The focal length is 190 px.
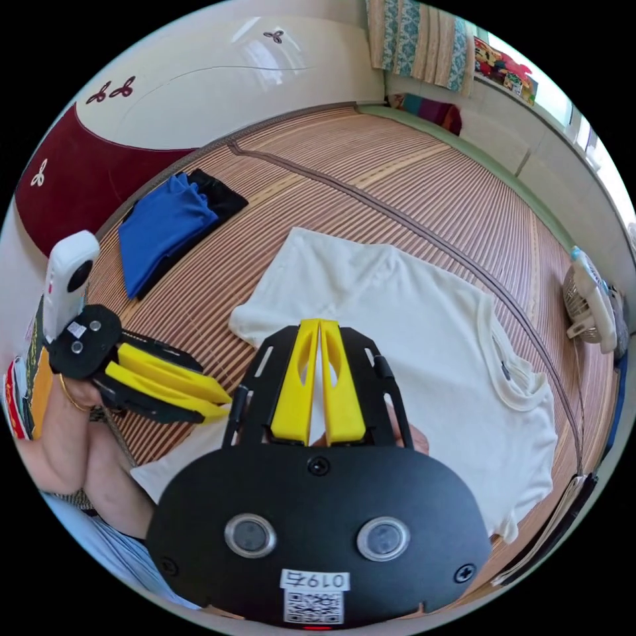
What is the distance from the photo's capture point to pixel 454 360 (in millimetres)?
230

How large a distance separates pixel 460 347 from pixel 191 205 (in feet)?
2.001

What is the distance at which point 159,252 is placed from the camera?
11.57 inches

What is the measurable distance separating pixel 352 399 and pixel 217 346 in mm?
263

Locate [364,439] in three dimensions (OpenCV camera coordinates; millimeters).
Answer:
(16, 43, 60)

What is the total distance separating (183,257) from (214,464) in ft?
1.461

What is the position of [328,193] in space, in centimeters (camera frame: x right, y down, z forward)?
(1.9, -30.3, 37.3)

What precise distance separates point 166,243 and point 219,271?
6.72 inches

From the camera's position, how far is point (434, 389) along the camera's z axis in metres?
0.222

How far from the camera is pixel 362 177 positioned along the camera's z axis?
0.390 meters

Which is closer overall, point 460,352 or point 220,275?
point 460,352

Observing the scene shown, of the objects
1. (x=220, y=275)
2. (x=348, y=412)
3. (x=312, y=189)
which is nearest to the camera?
(x=348, y=412)

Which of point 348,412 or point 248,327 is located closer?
point 348,412

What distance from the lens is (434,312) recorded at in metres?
0.249

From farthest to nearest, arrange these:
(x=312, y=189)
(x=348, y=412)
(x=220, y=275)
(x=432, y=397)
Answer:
(x=312, y=189) → (x=220, y=275) → (x=432, y=397) → (x=348, y=412)

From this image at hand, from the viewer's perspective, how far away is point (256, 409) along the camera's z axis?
6.5 centimetres

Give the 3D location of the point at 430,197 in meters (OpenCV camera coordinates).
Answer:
(0.282, -0.321, 0.364)

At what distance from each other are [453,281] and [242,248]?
15.21 inches

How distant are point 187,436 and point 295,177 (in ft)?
2.014

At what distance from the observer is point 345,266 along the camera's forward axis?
285mm

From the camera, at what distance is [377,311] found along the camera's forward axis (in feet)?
0.831

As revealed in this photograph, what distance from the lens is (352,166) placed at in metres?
0.411

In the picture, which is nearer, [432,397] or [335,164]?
[432,397]
